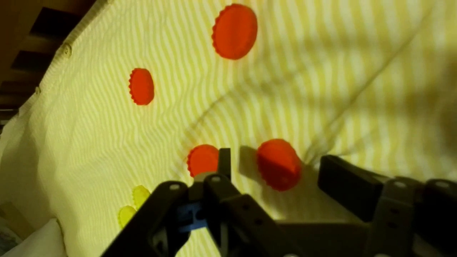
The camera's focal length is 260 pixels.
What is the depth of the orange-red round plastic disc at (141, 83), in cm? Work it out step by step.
Physical size ~ 3.2 cm
Edges: (141, 68), (141, 105)
Apparent size = 105 - 68 = 37 px
Distance = focal length * physical size / apparent size = 260 * 3.2 / 37 = 22.5 cm
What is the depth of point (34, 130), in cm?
40.4
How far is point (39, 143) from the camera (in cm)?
39.7
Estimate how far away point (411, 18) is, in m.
0.110
